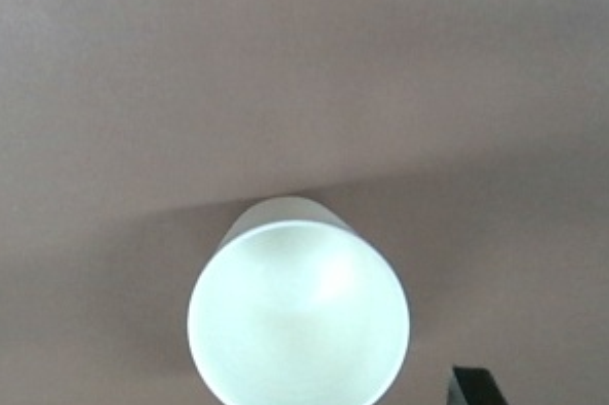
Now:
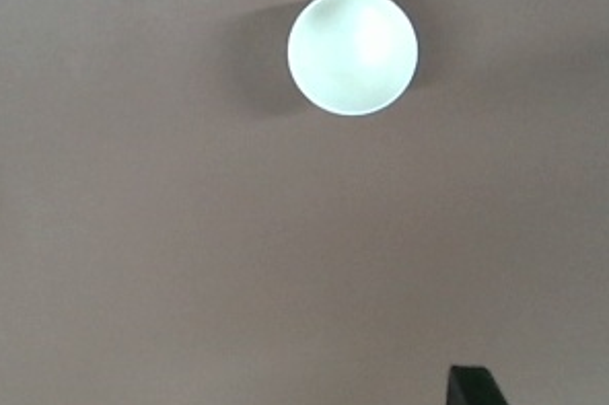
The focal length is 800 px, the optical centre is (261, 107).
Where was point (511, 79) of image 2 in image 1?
[543, 333]
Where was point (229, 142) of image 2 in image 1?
out of view
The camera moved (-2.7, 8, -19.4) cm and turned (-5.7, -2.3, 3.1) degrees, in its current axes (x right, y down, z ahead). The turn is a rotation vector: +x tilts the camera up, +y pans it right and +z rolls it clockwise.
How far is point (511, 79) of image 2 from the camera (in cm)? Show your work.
In image 1: (543, 333)
Lens distortion: small
Corrected for the turn = (543, 333) rotated by (5.7, 2.3, -3.1) degrees = (583, 236)
Parallax in y = 236 - 79 = 157 px
Pixels from centre = 236 - 107 = 129 px
Depth = (focal length · move down - pixels from centre · move ahead) / parallax = (800 · 8 - 129 · (-19.4)) / 157 = (6400 - (-2502.6)) / 157 = 8902.6 / 157 = 56.7 cm
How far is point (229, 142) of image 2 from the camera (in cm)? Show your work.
In image 1: out of view, so can't triangulate
Depth ≈ 57.7 cm
